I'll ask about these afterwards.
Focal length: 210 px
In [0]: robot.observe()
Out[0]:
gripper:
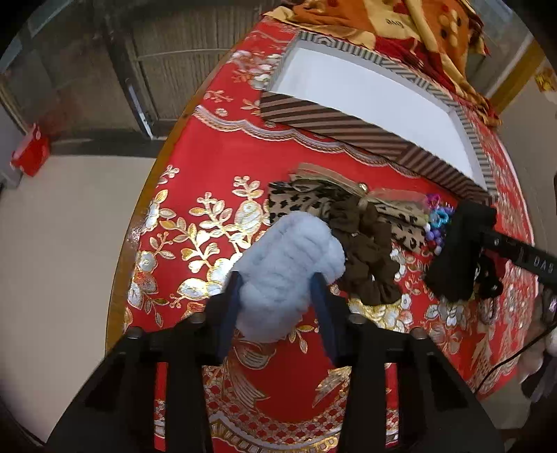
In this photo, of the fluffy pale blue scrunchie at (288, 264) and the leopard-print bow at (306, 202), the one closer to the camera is the fluffy pale blue scrunchie.
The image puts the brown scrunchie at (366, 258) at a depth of 13.1cm.
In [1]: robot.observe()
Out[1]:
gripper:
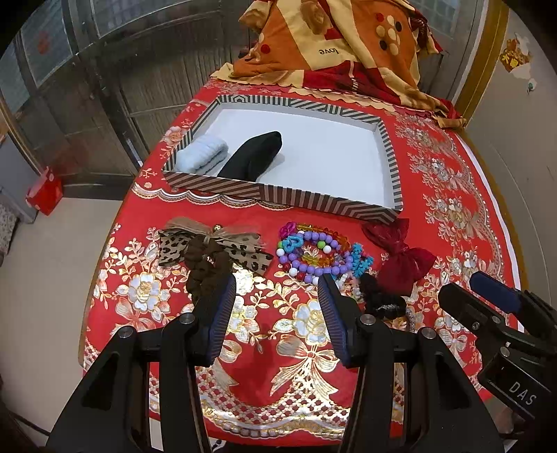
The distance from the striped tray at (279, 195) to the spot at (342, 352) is 21.3cm.
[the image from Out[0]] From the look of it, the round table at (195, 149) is 16.7cm from the camera.
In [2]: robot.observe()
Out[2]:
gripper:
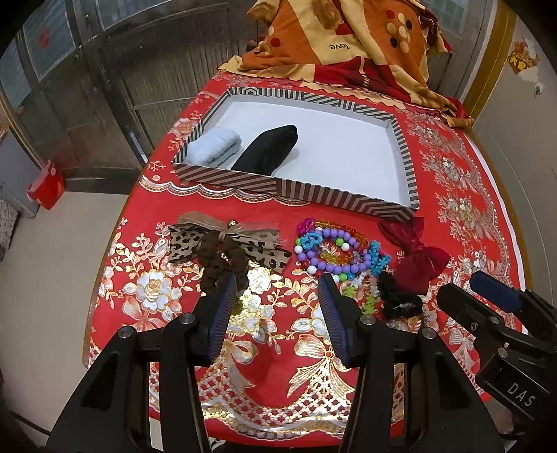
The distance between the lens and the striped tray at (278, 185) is 24.9cm.
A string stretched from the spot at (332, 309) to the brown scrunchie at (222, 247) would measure 15.7cm.
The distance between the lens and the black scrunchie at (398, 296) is 19.6cm.
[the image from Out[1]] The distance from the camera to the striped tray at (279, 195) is 26.2cm.
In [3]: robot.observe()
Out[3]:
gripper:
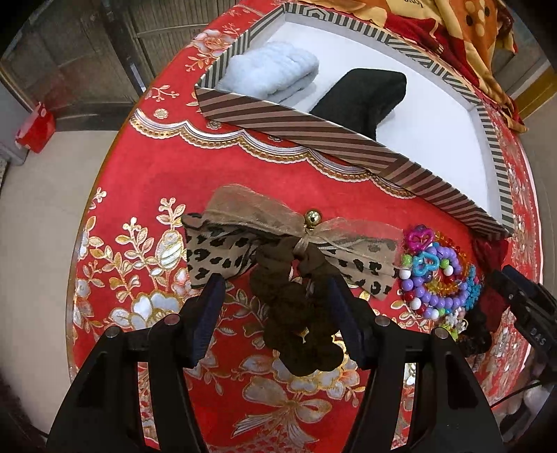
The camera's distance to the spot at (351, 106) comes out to 13.0cm.
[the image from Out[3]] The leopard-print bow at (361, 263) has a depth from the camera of 12.3cm.
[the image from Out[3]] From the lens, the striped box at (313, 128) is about 12.7cm away.
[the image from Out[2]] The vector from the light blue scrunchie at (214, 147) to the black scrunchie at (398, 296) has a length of 29.0cm.
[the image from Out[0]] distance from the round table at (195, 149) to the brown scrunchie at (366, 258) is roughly 15.9cm
